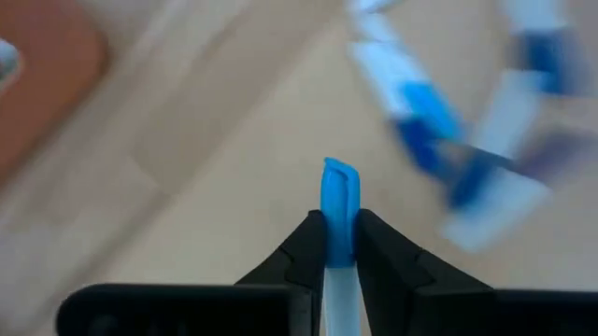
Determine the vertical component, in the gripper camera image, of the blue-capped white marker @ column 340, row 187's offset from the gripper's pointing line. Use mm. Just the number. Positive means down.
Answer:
-16
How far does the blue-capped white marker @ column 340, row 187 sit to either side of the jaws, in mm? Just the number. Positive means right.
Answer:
+3
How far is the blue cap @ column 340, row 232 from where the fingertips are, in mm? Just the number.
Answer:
14
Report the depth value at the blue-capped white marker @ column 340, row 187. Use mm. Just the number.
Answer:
101
